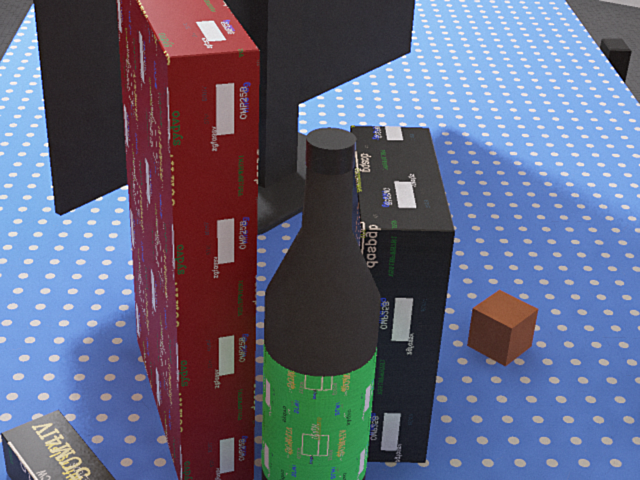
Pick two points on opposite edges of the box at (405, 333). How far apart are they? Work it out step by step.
Physical size ≈ 26.4 cm
Opposite edges: (401, 127), (408, 462)
Size in the image = √((408 − 401)² + (462 − 127)²) = 335 px
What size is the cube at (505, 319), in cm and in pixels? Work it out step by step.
Physical size ≈ 5.9 cm
Opposite edges: (487, 356), (516, 298)
Size in the image = √((516 − 487)² + (356 − 298)²) = 65 px
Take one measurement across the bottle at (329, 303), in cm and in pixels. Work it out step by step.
Physical size ≈ 7.4 cm
Opposite edges: (265, 302), (380, 305)
Size in the image = √((380 − 265)² + (305 − 302)²) = 115 px
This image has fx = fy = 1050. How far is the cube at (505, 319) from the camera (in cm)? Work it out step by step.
Depth = focal length × physical size / size in the image = 1050 × 5.9 / 65 = 95.3 cm
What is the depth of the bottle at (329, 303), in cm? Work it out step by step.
Depth = focal length × physical size / size in the image = 1050 × 7.4 / 115 = 67.6 cm
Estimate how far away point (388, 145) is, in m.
0.820
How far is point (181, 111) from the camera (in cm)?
62.5
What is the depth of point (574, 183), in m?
1.235
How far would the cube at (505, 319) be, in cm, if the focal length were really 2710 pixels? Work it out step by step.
Depth = focal length × physical size / size in the image = 2710 × 5.9 / 65 = 246.0 cm
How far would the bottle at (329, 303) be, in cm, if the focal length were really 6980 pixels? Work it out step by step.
Depth = focal length × physical size / size in the image = 6980 × 7.4 / 115 = 449.1 cm
